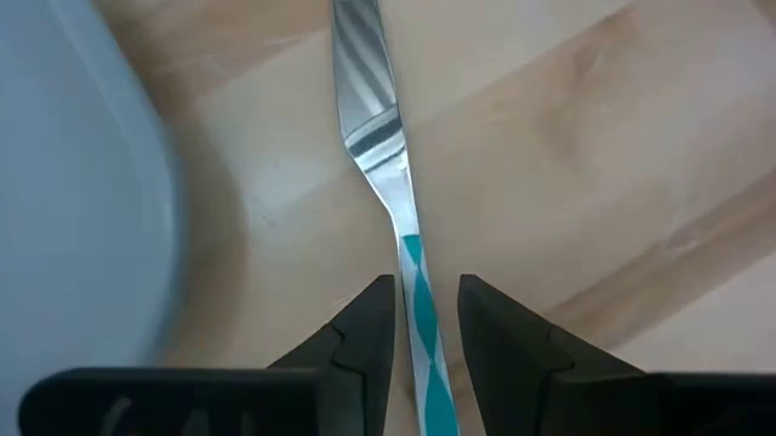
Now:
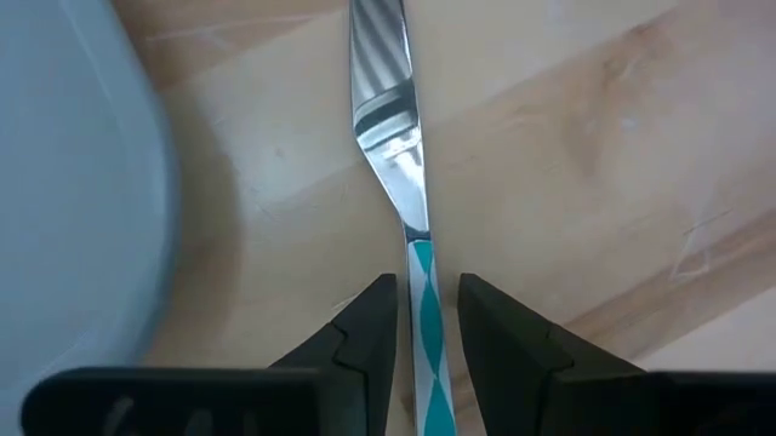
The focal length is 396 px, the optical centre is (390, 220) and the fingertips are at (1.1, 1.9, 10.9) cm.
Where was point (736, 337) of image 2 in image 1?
[729, 309]
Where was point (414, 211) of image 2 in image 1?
[404, 210]
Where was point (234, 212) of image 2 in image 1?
[238, 222]
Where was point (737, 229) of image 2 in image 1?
[722, 204]
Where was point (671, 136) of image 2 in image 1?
[647, 119]
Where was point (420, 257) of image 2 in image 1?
[409, 249]
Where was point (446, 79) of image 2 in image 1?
[425, 82]
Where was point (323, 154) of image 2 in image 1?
[315, 163]
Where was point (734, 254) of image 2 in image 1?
[721, 228]
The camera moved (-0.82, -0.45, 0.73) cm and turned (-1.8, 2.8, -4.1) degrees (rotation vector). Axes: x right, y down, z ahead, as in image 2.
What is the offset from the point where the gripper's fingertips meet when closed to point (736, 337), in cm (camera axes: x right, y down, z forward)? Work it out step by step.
In image 1: (729, 309)
Lens distortion: small
With the camera's turn undone = (729, 309) rotated by (1.8, -2.8, 4.1) degrees = (688, 315)
Shift in x = 688 - 736 = -48 px
Pixels from centre = 688 - 390 = 298 px
Depth = (focal length * move right - pixels from centre * move ahead) / shift = (396 * (-0.82) - 298 * 0.73) / (-48) = (-324.72 - 217.54) / (-48) = -542.26 / (-48) = 11.3 cm
Right of the camera = (x - centre x) * depth / focal length = (736 - 390) * 11.3 / 396 = 9.9 cm
Down from the camera = (y - centre y) * depth / focal length = (337 - 220) * 11.3 / 396 = 3.3 cm
Offset = (right, down, depth) - fingertips = (9.9, 3.3, 11.3) - (1.1, 1.9, 10.9) = (8.8, 1.4, 0.4) cm
Between the fingers? no
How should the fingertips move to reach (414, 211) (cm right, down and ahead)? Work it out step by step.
In image 1: (404, 210)
Lens distortion: small
With the camera's turn undone = (404, 210) rotated by (1.8, -2.8, 4.1) degrees = (386, 198)
Shift in x = 386 - 414 = -28 px
Pixels from centre = 386 - 390 = -4 px
Depth = (focal length * move right - pixels from centre * move ahead) / shift = (396 * (-0.82) - (-4) * 0.73) / (-28) = (-324.72 - (-2.92)) / (-28) = -321.8 / (-28) = 11.5 cm
Right of the camera = (x - centre x) * depth / focal length = (414 - 390) * 11.5 / 396 = 0.7 cm
Down from the camera = (y - centre y) * depth / focal length = (211 - 220) * 11.5 / 396 = -0.3 cm
Offset = (right, down, depth) - fingertips = (0.7, -0.3, 11.5) - (1.1, 1.9, 10.9) = (-0.4, -2.2, 0.6) cm
Between the fingers? maybe
